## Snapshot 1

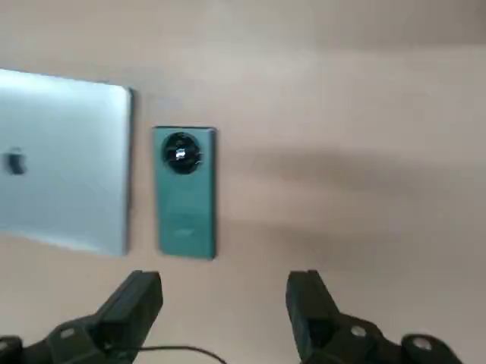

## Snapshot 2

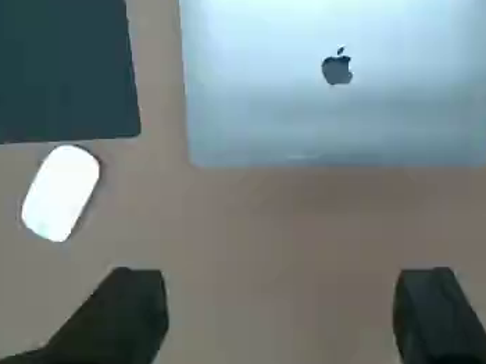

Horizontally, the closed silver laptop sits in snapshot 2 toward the right.
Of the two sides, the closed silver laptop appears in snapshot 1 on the left.
